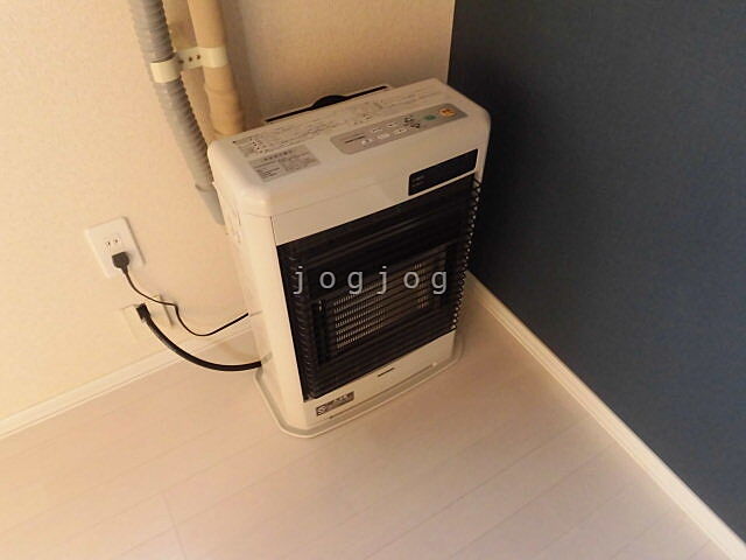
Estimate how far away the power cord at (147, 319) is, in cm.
108.4
